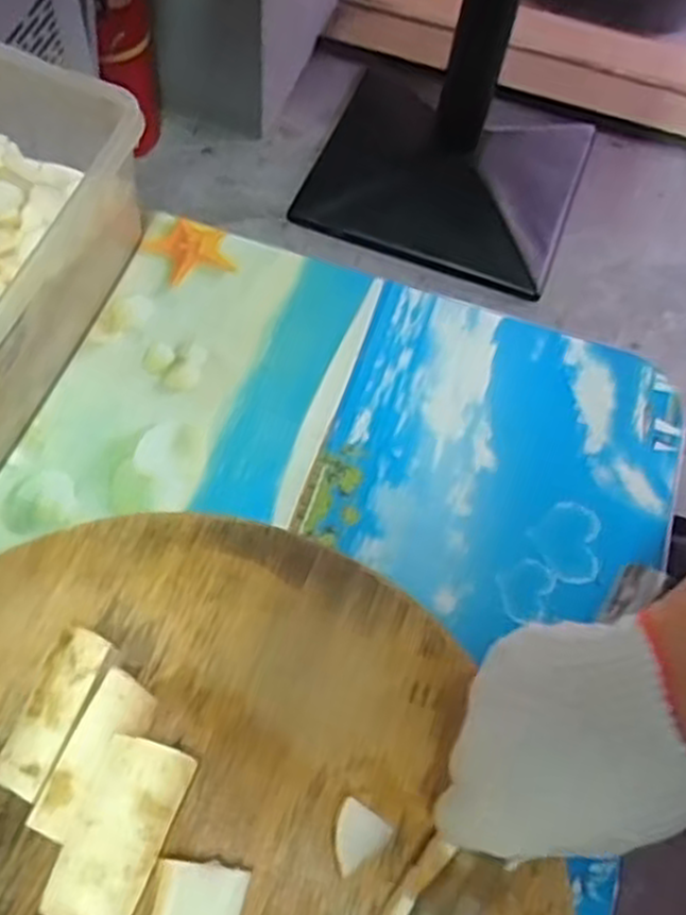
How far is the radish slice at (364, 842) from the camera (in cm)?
40.3
